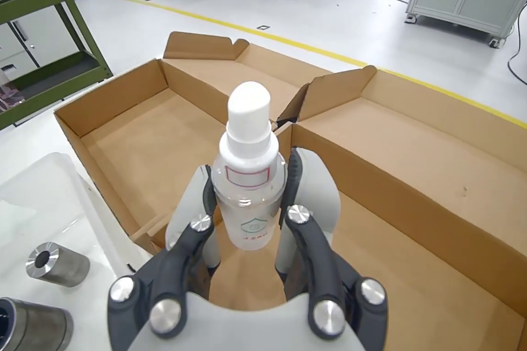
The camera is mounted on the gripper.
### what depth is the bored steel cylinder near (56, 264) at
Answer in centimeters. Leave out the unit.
21.3

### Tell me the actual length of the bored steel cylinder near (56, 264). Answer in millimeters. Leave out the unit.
62

